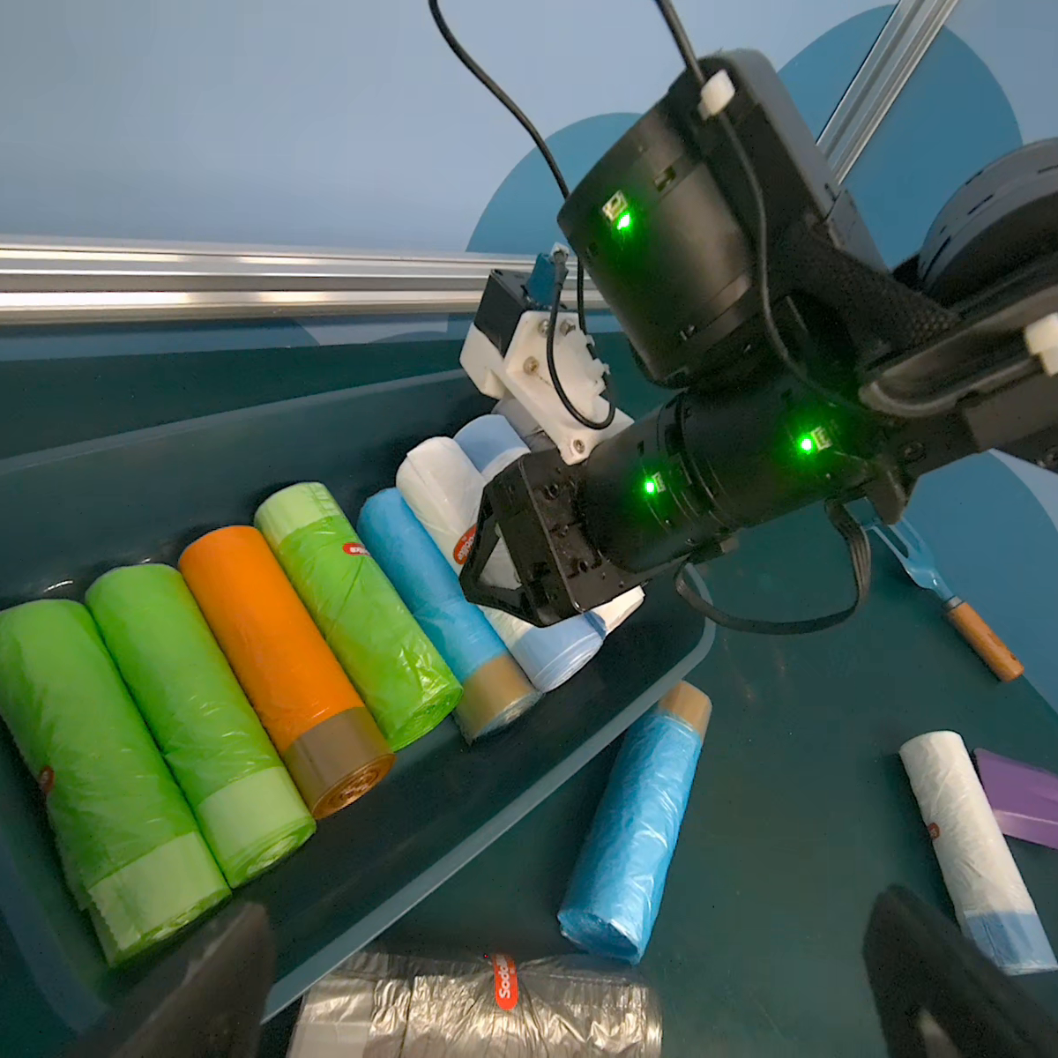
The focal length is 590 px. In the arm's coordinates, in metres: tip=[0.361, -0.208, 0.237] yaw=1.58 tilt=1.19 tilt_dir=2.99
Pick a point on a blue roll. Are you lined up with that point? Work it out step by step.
Blue roll: pixel (611, 905)
Where the gripper would land if it went straight down: (389, 1013)
Offset right in the image ≈ 0.097 m
Offset up in the image ≈ 0.042 m
Image right, in the arm's axes = (cos(yaw), sin(yaw)) = (cos(1.58), sin(1.58)) = (-0.009, 1.000)
Image up, in the arm's axes = (-sin(yaw), cos(yaw)) = (-1.000, -0.009)
Move = offset right × image right + offset up × image up = 0.097 × (-0.009, 1.000) + 0.042 × (-1.000, -0.009) = (-0.043, 0.097) m
Goal = tip + move = (0.361, -0.208) + (-0.043, 0.097) = (0.318, -0.111) m
Distance to move = √((-0.043)² + 0.097²) = 0.106 m
Lined up (within 0.02 m)? 0.106 ≥ 0.02, so no
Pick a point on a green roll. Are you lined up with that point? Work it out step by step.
Green roll: pixel (229, 773)
Where the gripper would land if it went straight down: (389, 1013)
Offset right in the image ≈ -0.080 m
Offset up in the image ≈ 0.076 m
Image right, in the arm's axes = (cos(yaw), sin(yaw)) = (cos(1.58), sin(1.58)) = (-0.009, 1.000)
Image up, in the arm's axes = (-sin(yaw), cos(yaw)) = (-1.000, -0.009)
Move = offset right × image right + offset up × image up = -0.080 × (-0.009, 1.000) + 0.076 × (-1.000, -0.009) = (-0.075, -0.081) m
Goal = tip + move = (0.361, -0.208) + (-0.075, -0.081) = (0.286, -0.289) m
Distance to move = √((-0.075)² + (-0.081)²) = 0.110 m
Lined up (within 0.02 m)? 0.110 ≥ 0.02, so no
